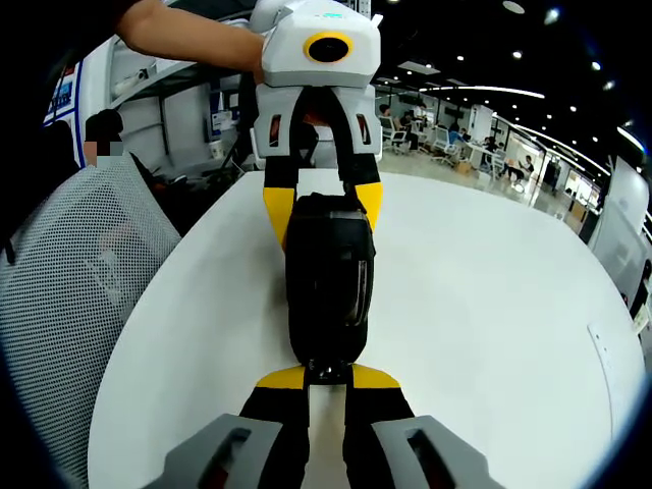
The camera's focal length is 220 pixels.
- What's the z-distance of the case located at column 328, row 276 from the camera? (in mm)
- About 103 mm.
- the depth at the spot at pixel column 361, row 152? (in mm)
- About 139 mm.
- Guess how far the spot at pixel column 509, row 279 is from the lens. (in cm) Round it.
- About 19 cm.
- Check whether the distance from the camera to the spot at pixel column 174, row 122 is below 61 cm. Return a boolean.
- False
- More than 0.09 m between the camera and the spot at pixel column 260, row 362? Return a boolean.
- True
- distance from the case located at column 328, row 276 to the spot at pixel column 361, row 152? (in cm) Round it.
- About 9 cm.
